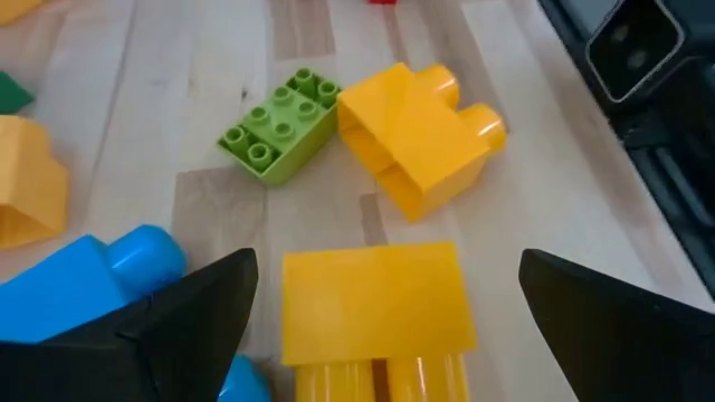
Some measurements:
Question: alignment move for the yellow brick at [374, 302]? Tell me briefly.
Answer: 0.5 cm left and 1.9 cm down, then it's aligned.

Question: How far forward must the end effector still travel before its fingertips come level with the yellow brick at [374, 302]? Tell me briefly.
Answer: 1.0 cm or so.

